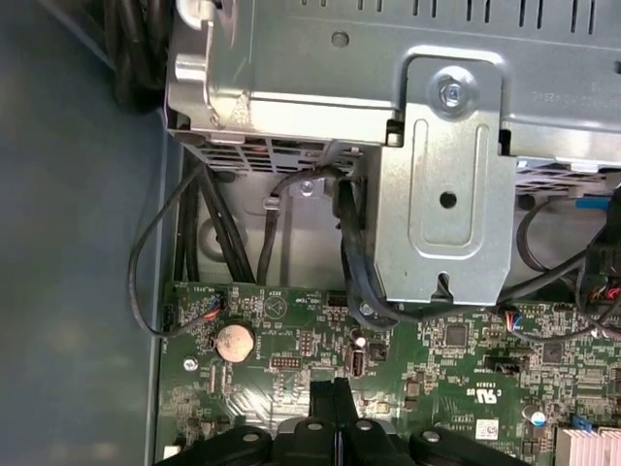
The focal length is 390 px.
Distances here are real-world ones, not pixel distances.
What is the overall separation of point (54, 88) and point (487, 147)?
0.442 ft

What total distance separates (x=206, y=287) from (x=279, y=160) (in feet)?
0.27

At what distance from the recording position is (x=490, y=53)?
13.2cm

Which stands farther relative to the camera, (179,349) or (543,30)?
(179,349)

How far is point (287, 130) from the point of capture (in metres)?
0.13

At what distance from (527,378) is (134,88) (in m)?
0.24

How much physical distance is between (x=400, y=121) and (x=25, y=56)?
0.11 meters

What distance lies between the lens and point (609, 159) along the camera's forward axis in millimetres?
138

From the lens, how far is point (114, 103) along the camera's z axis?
0.14 m

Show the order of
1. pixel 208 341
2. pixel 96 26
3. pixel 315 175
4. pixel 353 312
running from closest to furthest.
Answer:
pixel 96 26 → pixel 353 312 → pixel 315 175 → pixel 208 341

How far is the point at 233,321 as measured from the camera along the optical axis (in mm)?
205

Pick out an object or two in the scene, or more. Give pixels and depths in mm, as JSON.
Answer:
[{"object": "grey drive cage", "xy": [447, 175], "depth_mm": 131}]

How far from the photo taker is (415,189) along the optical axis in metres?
0.13

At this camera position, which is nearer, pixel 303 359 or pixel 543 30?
pixel 543 30

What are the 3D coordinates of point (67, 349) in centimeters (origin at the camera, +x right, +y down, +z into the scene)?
(-7.5, 3.5, 11.9)

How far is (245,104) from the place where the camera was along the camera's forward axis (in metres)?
0.13

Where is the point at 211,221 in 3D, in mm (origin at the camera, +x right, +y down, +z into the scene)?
(-56, -9, 223)

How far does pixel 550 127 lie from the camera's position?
13.5cm
